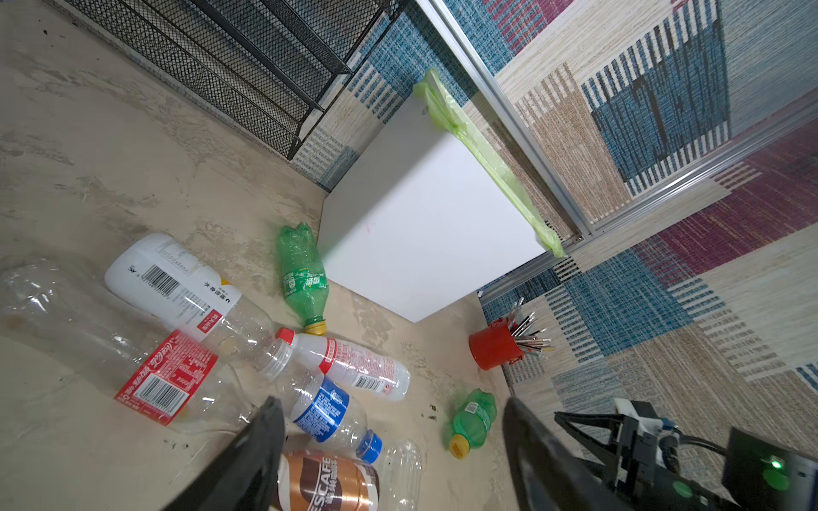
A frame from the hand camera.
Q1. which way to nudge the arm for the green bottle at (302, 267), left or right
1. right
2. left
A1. 2.

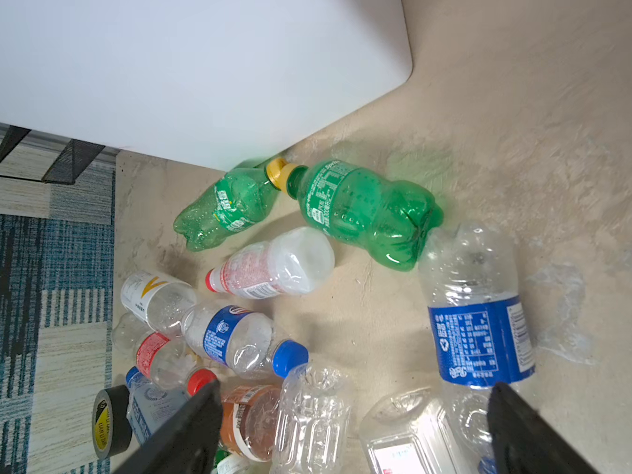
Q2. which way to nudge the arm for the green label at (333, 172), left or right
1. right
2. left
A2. 2.

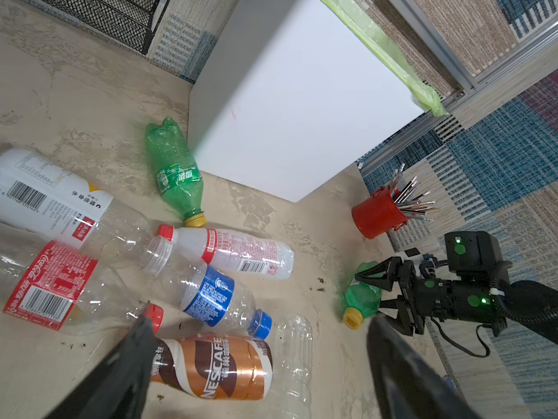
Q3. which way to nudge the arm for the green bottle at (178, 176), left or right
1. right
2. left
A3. 2.

